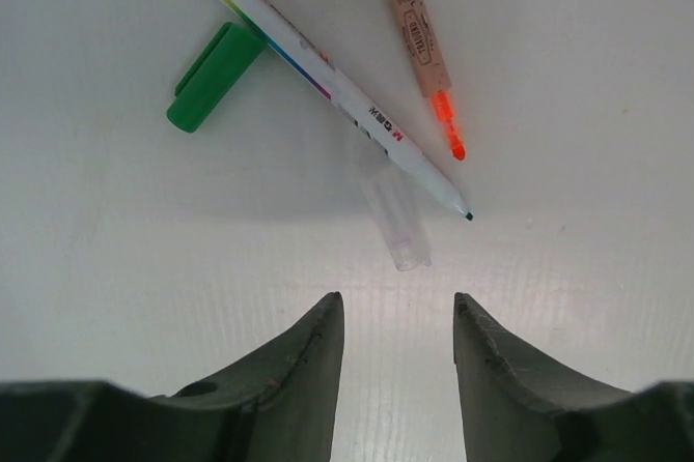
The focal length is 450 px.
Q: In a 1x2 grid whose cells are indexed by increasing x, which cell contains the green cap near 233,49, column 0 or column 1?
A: Column 0.
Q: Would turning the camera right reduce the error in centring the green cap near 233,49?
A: No.
